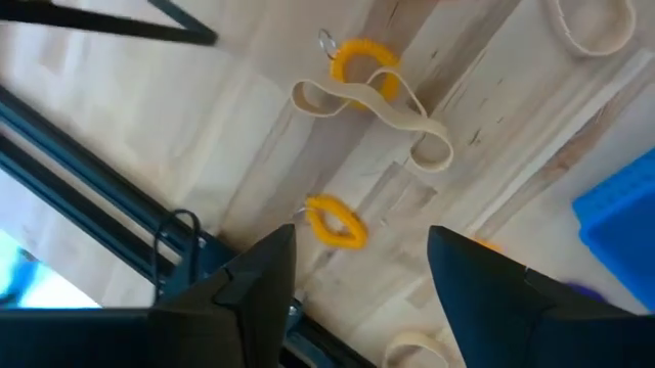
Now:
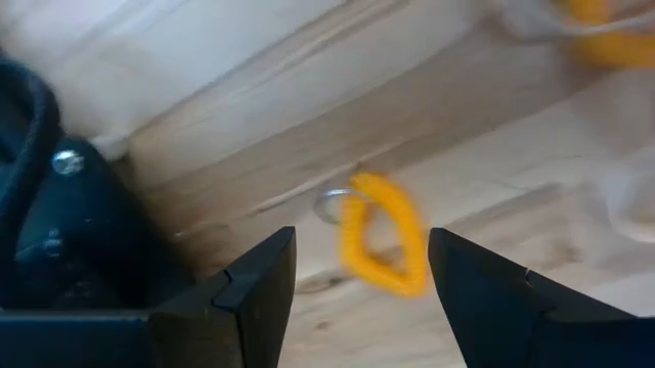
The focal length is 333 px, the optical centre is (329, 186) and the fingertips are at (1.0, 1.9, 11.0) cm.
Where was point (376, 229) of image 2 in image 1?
[330, 221]
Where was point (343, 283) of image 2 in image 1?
[334, 253]
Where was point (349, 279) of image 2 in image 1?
[335, 250]
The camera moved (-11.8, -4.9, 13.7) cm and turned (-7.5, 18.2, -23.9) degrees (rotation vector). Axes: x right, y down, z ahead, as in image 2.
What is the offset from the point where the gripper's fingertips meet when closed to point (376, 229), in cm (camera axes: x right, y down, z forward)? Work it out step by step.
Match in image 1: (330, 221)
Lens distortion: small
Corrected for the turn = (330, 221) rotated by (7.5, -18.2, 23.9) degrees = (218, 153)
Parallax in x = 218 - 376 = -158 px
Pixels from centre = 218 - 329 = -111 px
Depth = (focal length · move right - pixels from centre · move ahead) / parallax = (333 · (-11.8) - (-111) · 13.7) / (-158) = (-3929.4 - (-1520.7)) / (-158) = -2408.7 / (-158) = 15.2 cm
Right of the camera = (x - centre x) · depth / focal length = (376 - 329) · 15.2 / 333 = 2.1 cm
Down from the camera = (y - centre y) · depth / focal length = (229 - 186) · 15.2 / 333 = 2.0 cm
Offset = (right, down, depth) - fingertips = (2.1, 2.0, 15.2) - (1.0, 1.9, 11.0) = (1.1, 0.1, 4.2) cm
Between the fingers? no
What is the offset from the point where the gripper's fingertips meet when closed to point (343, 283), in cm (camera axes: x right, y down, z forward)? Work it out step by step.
Match in image 1: (334, 253)
Lens distortion: small
Corrected for the turn = (334, 253) rotated by (7.5, -18.2, 23.9) degrees = (209, 186)
Parallax in x = 209 - 343 = -134 px
Pixels from centre = 209 - 329 = -120 px
Depth = (focal length · move right - pixels from centre · move ahead) / parallax = (333 · (-11.8) - (-120) · 13.7) / (-134) = (-3929.4 - (-1644)) / (-134) = -2285.4 / (-134) = 17.1 cm
Right of the camera = (x - centre x) · depth / focal length = (343 - 329) · 17.1 / 333 = 0.7 cm
Down from the camera = (y - centre y) · depth / focal length = (283 - 186) · 17.1 / 333 = 5.0 cm
Offset = (right, down, depth) - fingertips = (0.7, 5.0, 17.1) - (1.0, 1.9, 11.0) = (-0.3, 3.1, 6.1) cm
Between the fingers? no
